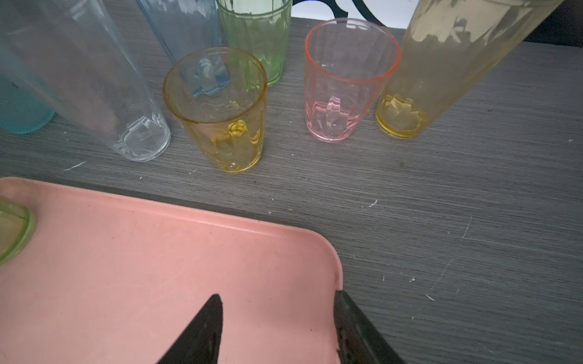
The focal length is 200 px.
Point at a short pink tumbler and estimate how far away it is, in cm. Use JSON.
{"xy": [351, 84], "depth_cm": 16.8}
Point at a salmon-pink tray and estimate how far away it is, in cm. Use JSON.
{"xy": [122, 264], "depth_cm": 19.2}
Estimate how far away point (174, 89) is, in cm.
17.0
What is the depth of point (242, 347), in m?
0.165
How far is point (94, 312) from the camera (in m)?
0.177
